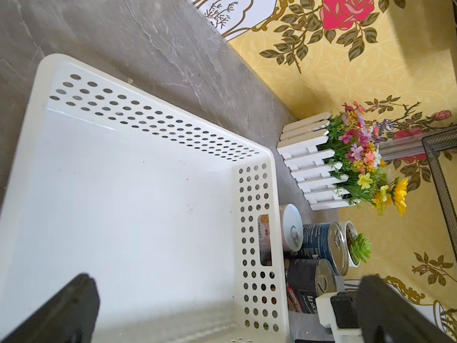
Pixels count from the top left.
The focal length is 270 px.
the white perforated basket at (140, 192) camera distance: 33.4 centimetres
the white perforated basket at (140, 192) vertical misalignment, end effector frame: down: 12.1 centimetres
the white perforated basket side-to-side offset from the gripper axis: left: 10.1 centimetres
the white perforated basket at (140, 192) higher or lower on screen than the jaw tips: higher
